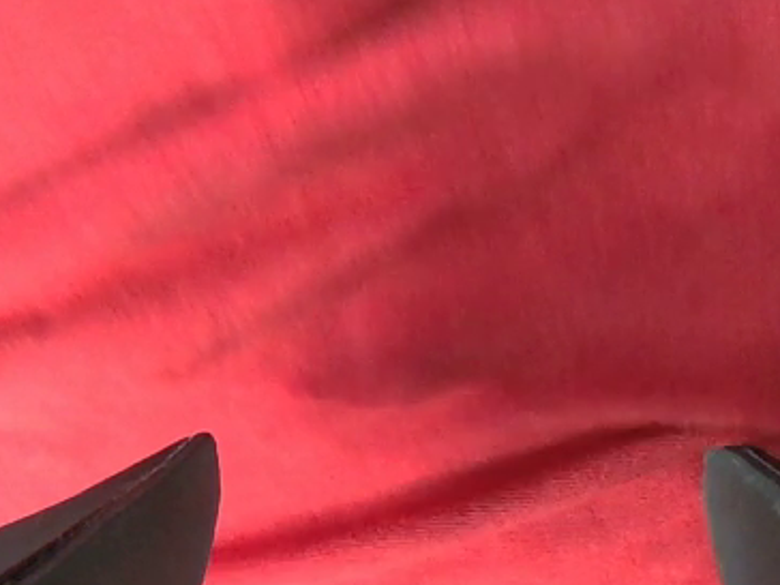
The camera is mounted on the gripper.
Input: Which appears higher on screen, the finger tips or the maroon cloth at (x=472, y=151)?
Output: The maroon cloth at (x=472, y=151)
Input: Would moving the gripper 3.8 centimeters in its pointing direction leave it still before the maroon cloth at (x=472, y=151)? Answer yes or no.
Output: No
